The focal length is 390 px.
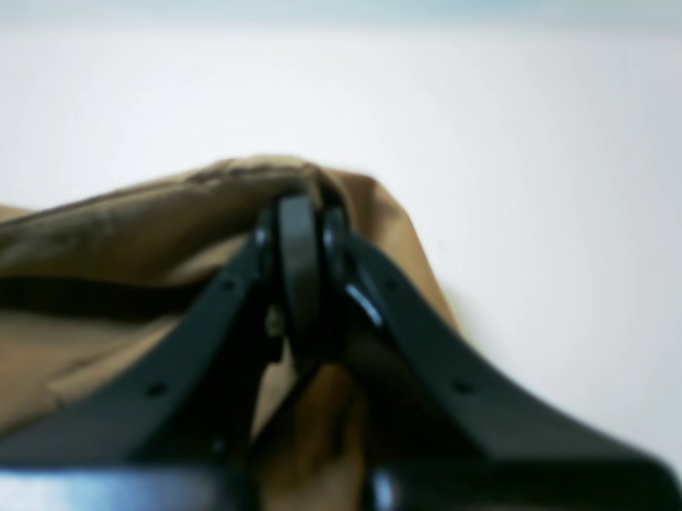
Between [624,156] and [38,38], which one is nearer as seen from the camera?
[624,156]

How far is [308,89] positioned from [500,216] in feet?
0.530

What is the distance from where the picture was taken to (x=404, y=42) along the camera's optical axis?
0.306m

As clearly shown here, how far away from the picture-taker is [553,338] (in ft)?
0.609

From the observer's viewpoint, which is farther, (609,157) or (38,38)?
(38,38)

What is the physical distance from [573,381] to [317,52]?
277 millimetres

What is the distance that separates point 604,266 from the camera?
202 mm

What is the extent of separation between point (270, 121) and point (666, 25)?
301 mm

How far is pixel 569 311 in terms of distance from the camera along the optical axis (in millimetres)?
191

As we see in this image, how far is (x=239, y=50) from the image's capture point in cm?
31.3

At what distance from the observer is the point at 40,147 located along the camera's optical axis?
10.48 inches

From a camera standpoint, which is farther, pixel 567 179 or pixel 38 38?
pixel 38 38

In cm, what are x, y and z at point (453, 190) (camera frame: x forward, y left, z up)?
(23.1, -6.4, 3.8)

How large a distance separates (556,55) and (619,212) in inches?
5.44

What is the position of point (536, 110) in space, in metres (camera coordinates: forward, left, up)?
(0.260, -0.125, 0.094)

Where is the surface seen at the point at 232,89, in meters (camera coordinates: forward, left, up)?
(0.287, 0.082, 0.124)

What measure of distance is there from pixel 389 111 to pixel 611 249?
0.502 ft

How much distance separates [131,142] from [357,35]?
19.4 centimetres

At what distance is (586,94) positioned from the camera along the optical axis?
10.44 inches

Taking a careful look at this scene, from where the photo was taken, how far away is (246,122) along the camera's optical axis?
0.268m

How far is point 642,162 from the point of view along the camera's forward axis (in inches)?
9.20
